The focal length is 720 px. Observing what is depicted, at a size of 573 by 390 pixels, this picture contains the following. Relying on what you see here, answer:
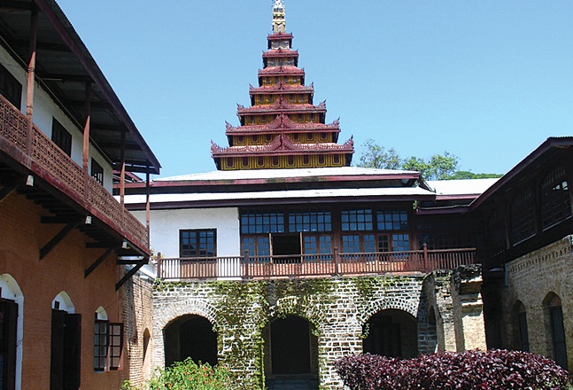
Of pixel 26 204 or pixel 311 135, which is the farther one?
pixel 311 135

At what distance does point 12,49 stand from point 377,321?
15337 mm

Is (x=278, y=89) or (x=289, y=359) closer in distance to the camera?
(x=289, y=359)

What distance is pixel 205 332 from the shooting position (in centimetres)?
2400

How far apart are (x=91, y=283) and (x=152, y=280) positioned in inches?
229

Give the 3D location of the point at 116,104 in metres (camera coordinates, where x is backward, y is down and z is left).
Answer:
(-14.38, -1.81, 3.40)

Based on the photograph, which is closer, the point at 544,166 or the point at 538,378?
the point at 538,378

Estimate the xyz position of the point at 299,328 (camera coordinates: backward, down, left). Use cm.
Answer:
(-2597, 481, -48)

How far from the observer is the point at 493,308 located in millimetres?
20344

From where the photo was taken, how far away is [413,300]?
21.2 meters

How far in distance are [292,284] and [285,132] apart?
625 inches

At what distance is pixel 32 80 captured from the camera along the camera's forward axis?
1021 cm

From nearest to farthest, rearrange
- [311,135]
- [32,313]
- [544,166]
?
[32,313]
[544,166]
[311,135]

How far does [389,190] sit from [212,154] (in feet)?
39.5

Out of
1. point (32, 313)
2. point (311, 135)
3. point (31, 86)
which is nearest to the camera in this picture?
point (31, 86)

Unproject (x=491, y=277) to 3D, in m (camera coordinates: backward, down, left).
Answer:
(-20.27, 2.33, -5.79)

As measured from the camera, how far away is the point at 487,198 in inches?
818

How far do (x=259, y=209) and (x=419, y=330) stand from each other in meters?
6.46

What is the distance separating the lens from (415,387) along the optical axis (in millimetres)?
13719

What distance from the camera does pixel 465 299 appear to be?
1792 centimetres

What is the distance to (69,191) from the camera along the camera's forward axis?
1136cm

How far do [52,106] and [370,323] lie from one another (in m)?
13.3

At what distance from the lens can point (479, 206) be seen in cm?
2241
